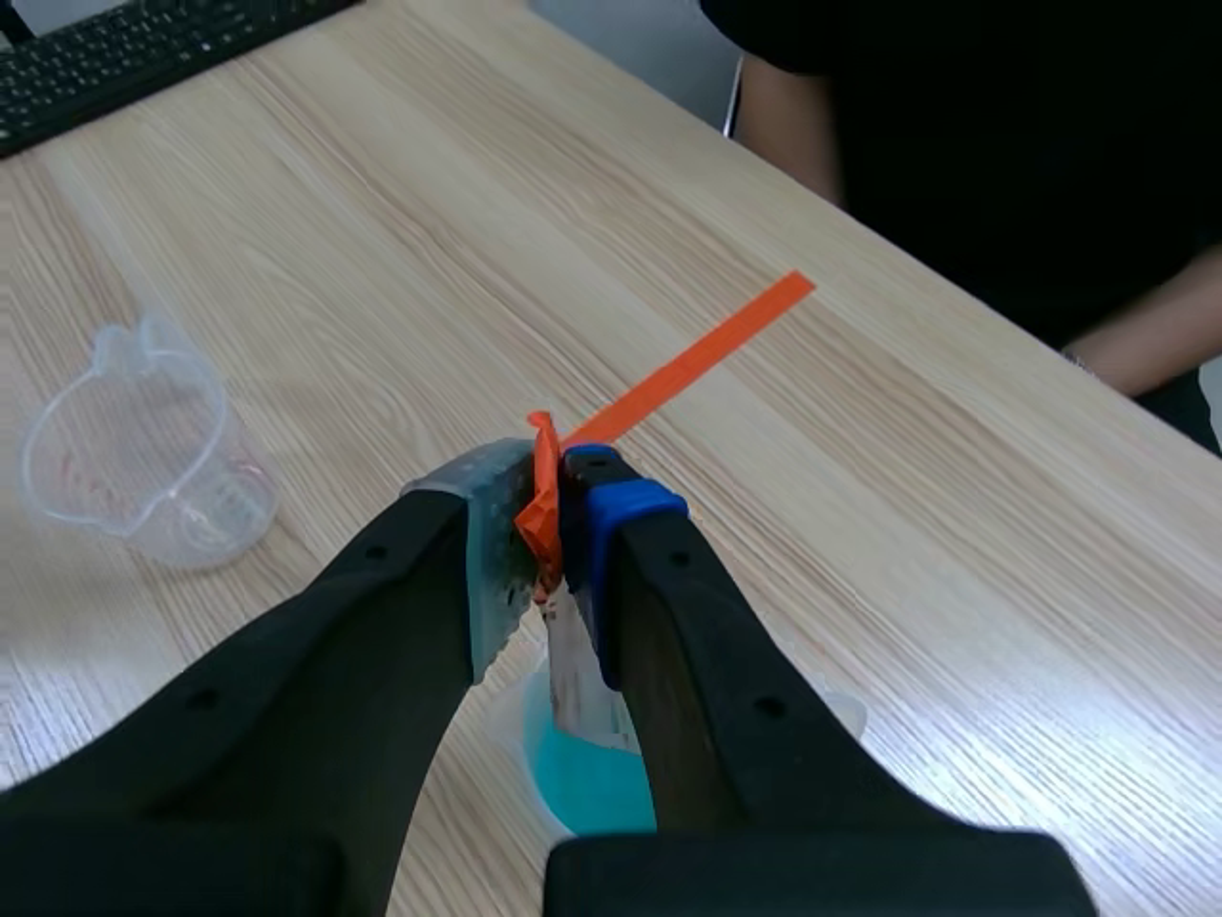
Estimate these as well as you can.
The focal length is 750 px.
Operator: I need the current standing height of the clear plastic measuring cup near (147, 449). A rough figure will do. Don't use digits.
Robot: Nine centimetres
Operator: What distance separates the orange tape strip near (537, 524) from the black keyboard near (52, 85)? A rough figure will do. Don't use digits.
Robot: Seventy-four centimetres
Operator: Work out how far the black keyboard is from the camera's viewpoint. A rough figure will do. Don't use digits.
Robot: Sixty-one centimetres
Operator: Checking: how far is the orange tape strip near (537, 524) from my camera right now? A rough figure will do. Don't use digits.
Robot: Twelve centimetres
